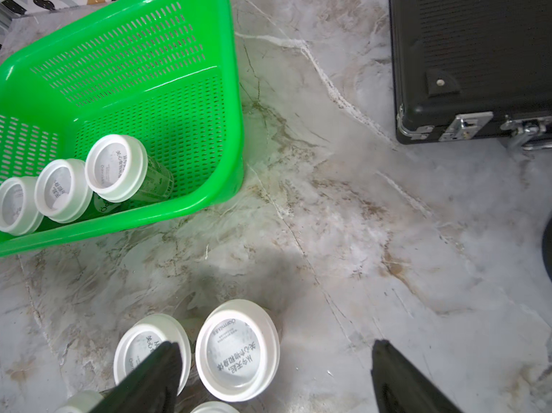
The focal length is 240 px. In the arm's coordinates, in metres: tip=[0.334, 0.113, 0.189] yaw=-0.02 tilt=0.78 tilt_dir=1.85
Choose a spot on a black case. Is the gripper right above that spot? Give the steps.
Black case: at (523, 63)
Spot straight below the gripper: (323, 311)
Offset right in the picture: about 0.174 m
Offset up in the picture: about 0.188 m
Picture right, in the arm's axes = (cos(yaw), sin(yaw)) = (cos(-0.02), sin(-0.02)) = (1.000, -0.020)
Picture up, in the arm's axes = (-sin(yaw), cos(yaw)) = (0.020, 1.000)
Move = offset right * picture right + offset up * picture up = 0.174 * (1.000, -0.020) + 0.188 * (0.020, 1.000) = (0.178, 0.185) m
New position = tip + move = (0.334, 0.113) + (0.178, 0.185) = (0.512, 0.298) m
Distance to move = sqrt(0.178^2 + 0.185^2) = 0.257 m
Lined up (within 0.02 m)? 0.257 >= 0.02, so no
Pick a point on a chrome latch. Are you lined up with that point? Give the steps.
Chrome latch: at (465, 127)
Spot straight below the gripper: (323, 311)
Offset right in the picture: about 0.135 m
Offset up in the picture: about 0.152 m
Picture right, in the arm's axes = (cos(yaw), sin(yaw)) = (cos(-0.02), sin(-0.02)) = (1.000, -0.020)
Picture up, in the arm's axes = (-sin(yaw), cos(yaw)) = (0.020, 1.000)
Move = offset right * picture right + offset up * picture up = 0.135 * (1.000, -0.020) + 0.152 * (0.020, 1.000) = (0.138, 0.149) m
New position = tip + move = (0.334, 0.113) + (0.138, 0.149) = (0.472, 0.262) m
Distance to move = sqrt(0.138^2 + 0.149^2) = 0.203 m
Lined up (within 0.02 m)? 0.203 >= 0.02, so no
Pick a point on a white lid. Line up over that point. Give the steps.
White lid: at (17, 218)
Spot straight below the gripper: (323, 311)
Offset right in the picture: about -0.365 m
Offset up in the picture: about 0.096 m
Picture right, in the arm's axes = (cos(yaw), sin(yaw)) = (cos(-0.02), sin(-0.02)) = (1.000, -0.020)
Picture up, in the arm's axes = (-sin(yaw), cos(yaw)) = (0.020, 1.000)
Move = offset right * picture right + offset up * picture up = -0.365 * (1.000, -0.020) + 0.096 * (0.020, 1.000) = (-0.363, 0.103) m
New position = tip + move = (0.334, 0.113) + (-0.363, 0.103) = (-0.029, 0.216) m
Distance to move = sqrt((-0.363)^2 + 0.103^2) = 0.377 m
Lined up before moving (within 0.02 m)? 0.377 >= 0.02, so no
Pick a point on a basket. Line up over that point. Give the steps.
Basket: at (135, 72)
Spot straight below the gripper: (323, 311)
Offset right in the picture: about -0.258 m
Offset up in the picture: about 0.307 m
Picture right, in the arm's axes = (cos(yaw), sin(yaw)) = (cos(-0.02), sin(-0.02)) = (1.000, -0.020)
Picture up, in the arm's axes = (-sin(yaw), cos(yaw)) = (0.020, 1.000)
Move = offset right * picture right + offset up * picture up = -0.258 * (1.000, -0.020) + 0.307 * (0.020, 1.000) = (-0.252, 0.312) m
New position = tip + move = (0.334, 0.113) + (-0.252, 0.312) = (0.082, 0.425) m
Distance to move = sqrt((-0.252)^2 + 0.312^2) = 0.401 m
Lined up before moving (within 0.02 m)? 0.401 >= 0.02, so no
